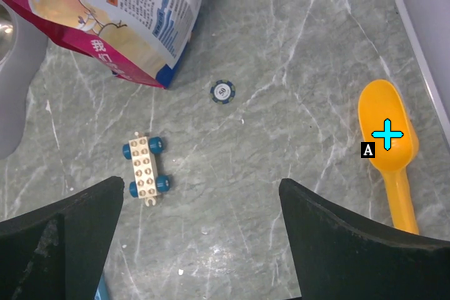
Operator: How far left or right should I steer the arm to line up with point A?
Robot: right by 24.4 cm
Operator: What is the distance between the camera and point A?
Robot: about 36.3 cm
